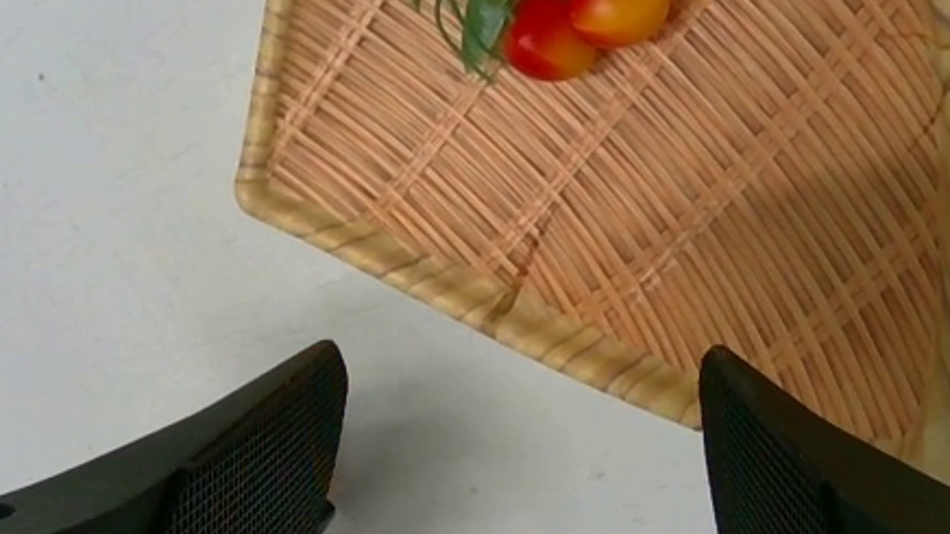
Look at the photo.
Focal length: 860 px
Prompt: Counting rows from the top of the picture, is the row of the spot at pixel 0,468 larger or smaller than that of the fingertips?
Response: Larger

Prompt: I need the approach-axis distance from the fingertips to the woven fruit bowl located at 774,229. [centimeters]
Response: Around 6.2 cm

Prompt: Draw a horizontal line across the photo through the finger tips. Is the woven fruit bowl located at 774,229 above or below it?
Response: Above

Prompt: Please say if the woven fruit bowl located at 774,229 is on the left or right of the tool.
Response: Right

